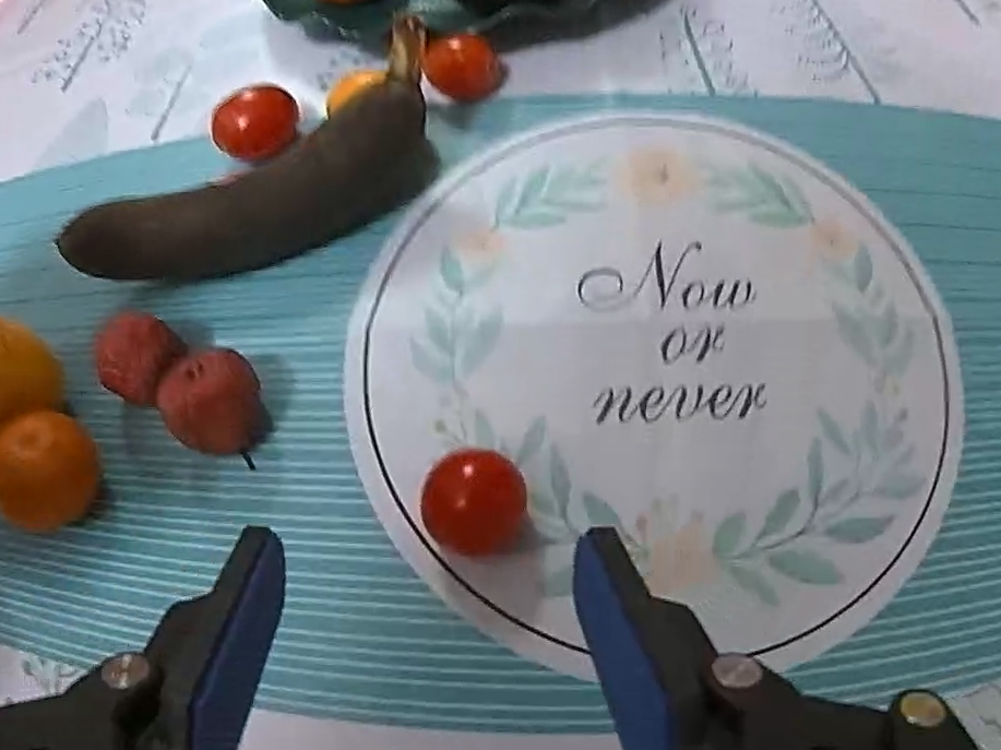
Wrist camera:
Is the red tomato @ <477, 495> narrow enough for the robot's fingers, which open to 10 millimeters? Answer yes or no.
no
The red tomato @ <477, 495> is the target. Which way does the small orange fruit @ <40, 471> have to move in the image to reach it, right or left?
right
